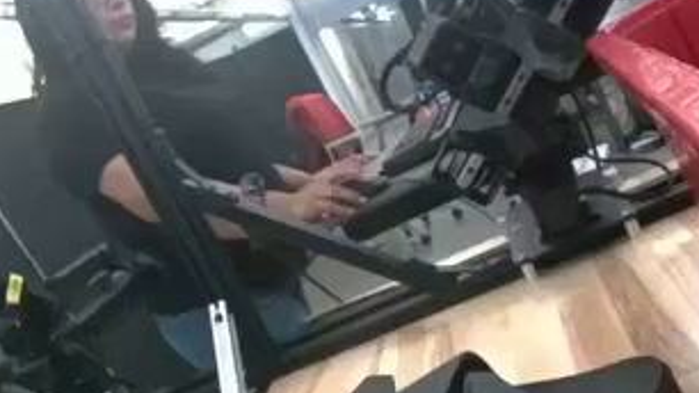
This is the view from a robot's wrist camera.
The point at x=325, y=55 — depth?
about 4857 millimeters
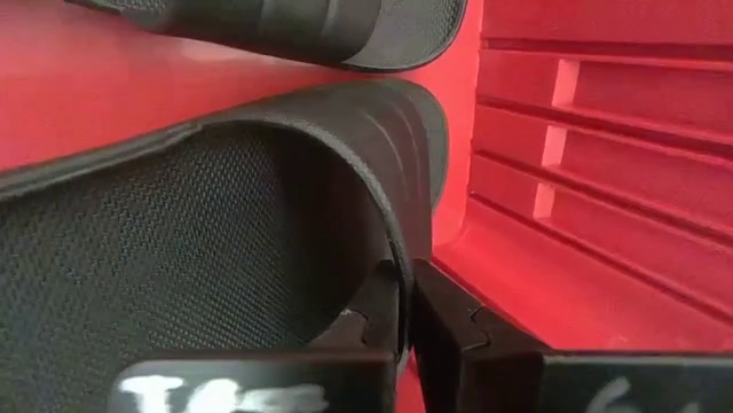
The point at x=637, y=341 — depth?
about 174 millimeters
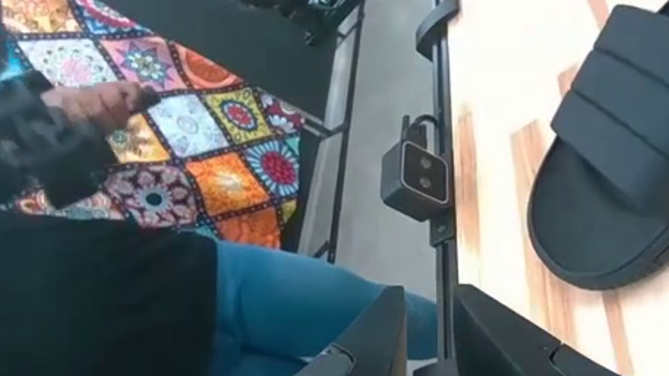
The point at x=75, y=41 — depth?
about 2063 millimeters
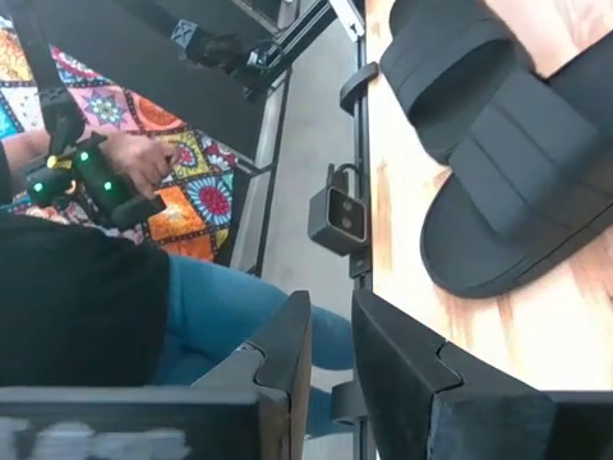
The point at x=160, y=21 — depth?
about 669 millimeters
